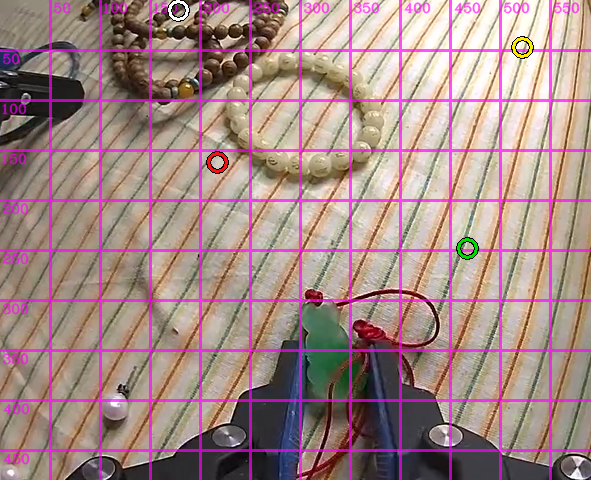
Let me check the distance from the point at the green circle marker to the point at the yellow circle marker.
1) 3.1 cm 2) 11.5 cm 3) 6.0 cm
2
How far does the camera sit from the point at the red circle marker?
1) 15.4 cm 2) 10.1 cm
1
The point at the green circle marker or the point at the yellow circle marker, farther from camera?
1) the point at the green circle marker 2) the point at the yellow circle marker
2
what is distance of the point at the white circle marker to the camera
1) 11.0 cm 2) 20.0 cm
2
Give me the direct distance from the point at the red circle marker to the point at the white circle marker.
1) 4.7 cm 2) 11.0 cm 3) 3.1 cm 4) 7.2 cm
2
